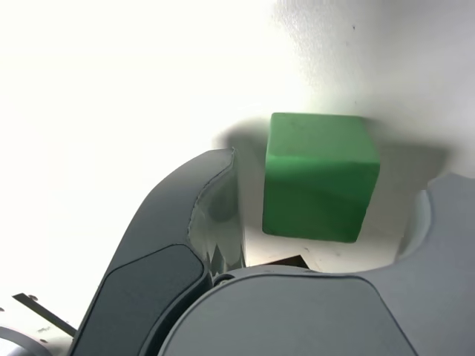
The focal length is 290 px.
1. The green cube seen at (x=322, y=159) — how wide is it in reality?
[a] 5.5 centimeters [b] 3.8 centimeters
[b] 3.8 centimeters
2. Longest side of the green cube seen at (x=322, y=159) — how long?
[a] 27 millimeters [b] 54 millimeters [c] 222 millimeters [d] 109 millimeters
[b] 54 millimeters
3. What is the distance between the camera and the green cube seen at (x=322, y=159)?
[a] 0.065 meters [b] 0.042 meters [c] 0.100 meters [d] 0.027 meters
[c] 0.100 meters
